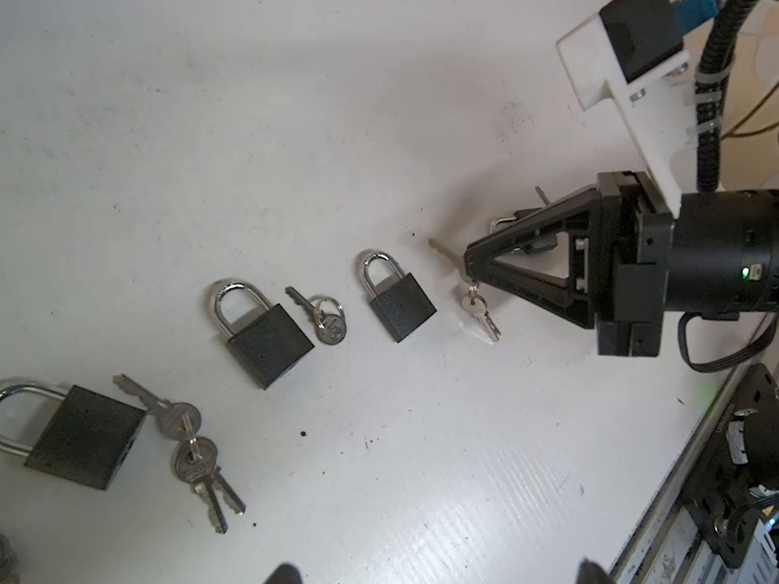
To keep the thin silver key at [476, 304] from colliding with the dark lock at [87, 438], which sideways direction in the image should it not be moved, left or right?
Answer:
Left
If the dark lock were shoved to the right across the picture, would it head toward the edge or the middle?
Answer:
The middle
Would the dark lock need a longer hook than the thin silver key at [476, 304] to pull it in to the camera?
Answer:
No
If the robot collected items in top-down order as shown in the photo, which of the thin silver key at [476, 304] or the dark lock would be collected earlier?
Answer:
The thin silver key
